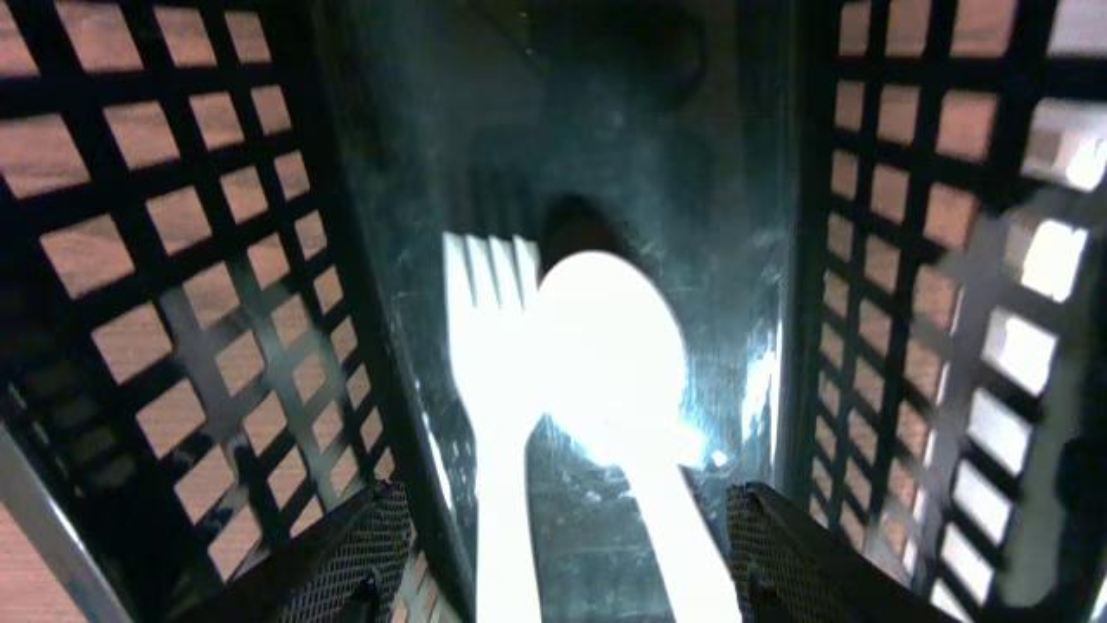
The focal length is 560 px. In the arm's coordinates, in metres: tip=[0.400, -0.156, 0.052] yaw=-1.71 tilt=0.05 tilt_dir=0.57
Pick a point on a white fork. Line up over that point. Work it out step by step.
White fork: pixel (490, 265)
Going straight down, the gripper lands at: (562, 359)
Offset right in the image ≈ -0.018 m
Offset up in the image ≈ 0.025 m
Image right, in the arm's axes = (cos(yaw), sin(yaw)) = (cos(-1.71), sin(-1.71)) = (-0.139, -0.990)
Image up, in the arm's axes = (-sin(yaw), cos(yaw)) = (0.990, -0.139)
Move = offset right × image right + offset up × image up = -0.018 × (-0.139, -0.990) + 0.025 × (0.990, -0.139) = (0.027, 0.014) m
Goal = tip + move = (0.400, -0.156) + (0.027, 0.014) = (0.427, -0.142) m
Length of the move = √(0.027² + 0.014²) = 0.030 m
Already lined up (within 0.02 m)? 0.030 ≥ 0.02, so no
